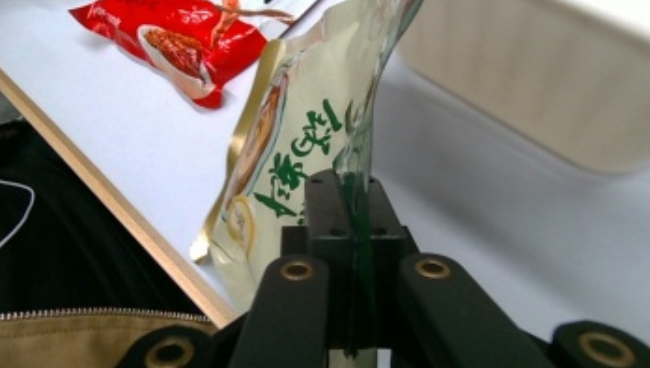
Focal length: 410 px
Is it point (6, 329) or point (367, 357) that's farther from the camera?
=> Point (6, 329)
What is the Euclidean distance between point (150, 47) and point (6, 329)?
=> 0.180 m
Point (150, 47) vs point (378, 141), which is nearer the lens?
=> Point (378, 141)
What is the depth value of point (451, 251)?
=> 0.184 m
Now find how far point (451, 251) is from point (378, 141).
=> 0.065 m
Work out how far point (432, 161) is from the camera's viewpoint.
=> 0.200 m
What's the depth to point (574, 154)?
=> 0.173 m
